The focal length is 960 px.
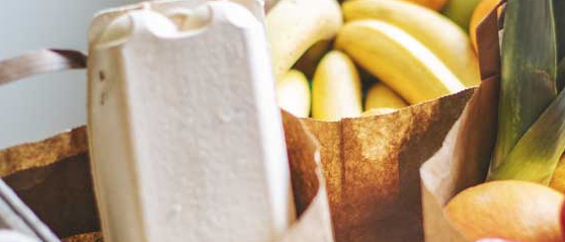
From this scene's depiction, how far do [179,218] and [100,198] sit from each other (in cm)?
7

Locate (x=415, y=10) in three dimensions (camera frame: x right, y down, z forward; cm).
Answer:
(14, -11, 99)

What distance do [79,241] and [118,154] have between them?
0.61ft

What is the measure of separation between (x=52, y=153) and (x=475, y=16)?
45 cm

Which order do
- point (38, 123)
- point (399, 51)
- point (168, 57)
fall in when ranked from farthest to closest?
point (38, 123), point (399, 51), point (168, 57)

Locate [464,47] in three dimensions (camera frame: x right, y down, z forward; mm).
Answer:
(184, -75, 967)

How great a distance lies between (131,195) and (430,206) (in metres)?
0.20

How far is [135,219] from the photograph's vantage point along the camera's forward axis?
657 mm

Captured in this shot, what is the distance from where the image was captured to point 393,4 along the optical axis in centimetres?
100

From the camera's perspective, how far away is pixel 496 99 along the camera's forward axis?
2.55 ft

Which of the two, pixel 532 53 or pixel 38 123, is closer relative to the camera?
pixel 532 53

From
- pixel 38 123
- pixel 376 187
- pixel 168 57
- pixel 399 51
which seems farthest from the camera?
pixel 38 123

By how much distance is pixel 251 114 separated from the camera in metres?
0.66

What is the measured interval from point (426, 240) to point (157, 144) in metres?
0.19

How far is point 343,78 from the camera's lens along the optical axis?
0.94 metres

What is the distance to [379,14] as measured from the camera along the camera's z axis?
1.00 metres

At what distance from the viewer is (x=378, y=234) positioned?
79 cm

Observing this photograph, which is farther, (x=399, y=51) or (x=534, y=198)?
(x=399, y=51)

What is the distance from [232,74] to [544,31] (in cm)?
24

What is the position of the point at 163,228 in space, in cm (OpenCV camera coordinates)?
(-8, 7, 65)

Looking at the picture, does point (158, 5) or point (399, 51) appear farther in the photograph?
point (399, 51)

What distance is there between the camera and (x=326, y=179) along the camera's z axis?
77cm

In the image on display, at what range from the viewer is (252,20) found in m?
0.68
